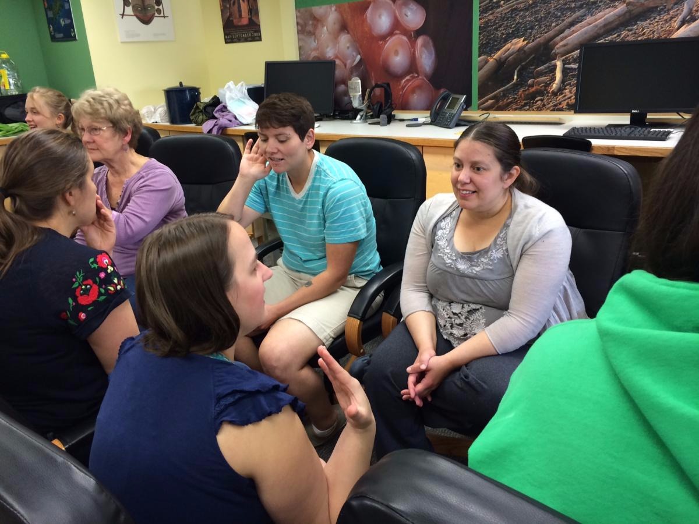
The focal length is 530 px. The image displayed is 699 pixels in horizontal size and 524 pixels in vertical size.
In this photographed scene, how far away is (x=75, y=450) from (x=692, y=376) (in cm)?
127

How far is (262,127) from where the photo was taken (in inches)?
76.3

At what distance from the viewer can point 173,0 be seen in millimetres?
4344

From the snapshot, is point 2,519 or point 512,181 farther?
point 512,181

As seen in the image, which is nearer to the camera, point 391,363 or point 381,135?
point 391,363

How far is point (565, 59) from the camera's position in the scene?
10.5ft

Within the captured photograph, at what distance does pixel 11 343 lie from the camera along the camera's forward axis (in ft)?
3.97

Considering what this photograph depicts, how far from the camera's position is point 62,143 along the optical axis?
141 centimetres

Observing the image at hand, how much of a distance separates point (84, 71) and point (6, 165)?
10.5ft

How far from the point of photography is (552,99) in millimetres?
3318

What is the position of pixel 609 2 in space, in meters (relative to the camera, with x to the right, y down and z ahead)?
(1.48, -1.47, 3.00)

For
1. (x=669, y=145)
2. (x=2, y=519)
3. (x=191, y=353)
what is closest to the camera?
(x=2, y=519)

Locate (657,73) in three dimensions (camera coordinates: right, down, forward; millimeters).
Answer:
(1672, -1027, 2869)

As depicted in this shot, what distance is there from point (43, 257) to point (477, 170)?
115 centimetres

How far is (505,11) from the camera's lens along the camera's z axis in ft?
10.8

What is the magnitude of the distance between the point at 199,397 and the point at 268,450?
14cm

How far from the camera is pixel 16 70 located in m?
4.17

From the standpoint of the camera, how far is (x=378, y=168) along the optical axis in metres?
2.09

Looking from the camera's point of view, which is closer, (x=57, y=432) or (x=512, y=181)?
(x=57, y=432)

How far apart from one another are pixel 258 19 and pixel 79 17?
1.32m

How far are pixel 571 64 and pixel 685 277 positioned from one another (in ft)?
9.98

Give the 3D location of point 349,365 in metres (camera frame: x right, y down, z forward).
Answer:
(0.00, 0.35, 1.76)

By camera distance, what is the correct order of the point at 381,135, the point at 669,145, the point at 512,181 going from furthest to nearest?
the point at 381,135 → the point at 669,145 → the point at 512,181
